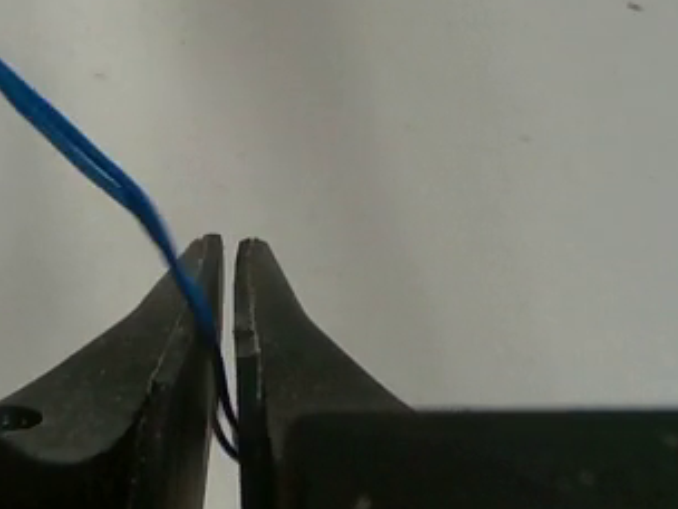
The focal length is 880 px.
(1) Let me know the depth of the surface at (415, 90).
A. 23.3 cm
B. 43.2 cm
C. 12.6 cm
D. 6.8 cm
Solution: B
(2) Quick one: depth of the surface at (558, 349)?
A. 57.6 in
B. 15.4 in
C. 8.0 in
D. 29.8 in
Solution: B
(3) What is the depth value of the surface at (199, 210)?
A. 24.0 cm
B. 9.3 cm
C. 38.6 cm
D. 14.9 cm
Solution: C
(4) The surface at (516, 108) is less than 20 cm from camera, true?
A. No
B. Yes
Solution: A
